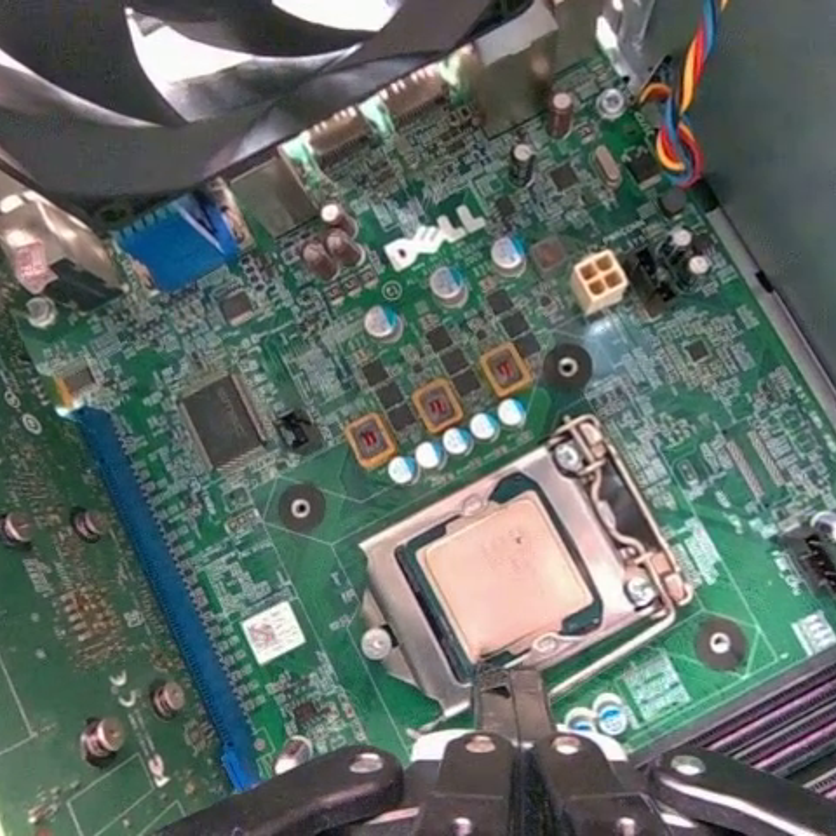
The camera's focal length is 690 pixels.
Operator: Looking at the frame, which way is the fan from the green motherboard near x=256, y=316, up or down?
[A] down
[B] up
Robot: B
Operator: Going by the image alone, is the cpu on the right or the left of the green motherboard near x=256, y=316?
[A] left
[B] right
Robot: B
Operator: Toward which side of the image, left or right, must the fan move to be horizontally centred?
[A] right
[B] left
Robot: A
